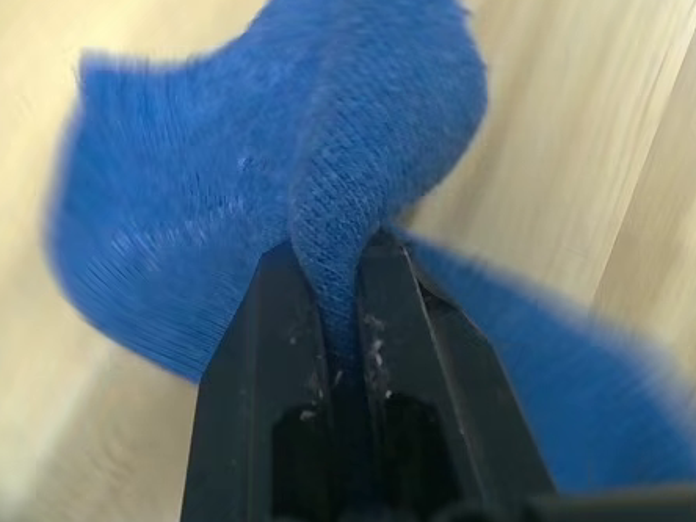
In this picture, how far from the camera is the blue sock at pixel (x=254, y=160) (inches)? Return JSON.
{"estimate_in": 5}
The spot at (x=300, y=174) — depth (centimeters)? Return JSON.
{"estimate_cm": 9}
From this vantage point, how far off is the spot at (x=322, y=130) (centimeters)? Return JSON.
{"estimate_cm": 9}
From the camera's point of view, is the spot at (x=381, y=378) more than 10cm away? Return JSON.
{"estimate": false}
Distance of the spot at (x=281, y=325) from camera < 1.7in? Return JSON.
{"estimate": false}
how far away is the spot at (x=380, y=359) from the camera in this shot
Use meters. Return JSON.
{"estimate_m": 0.07}
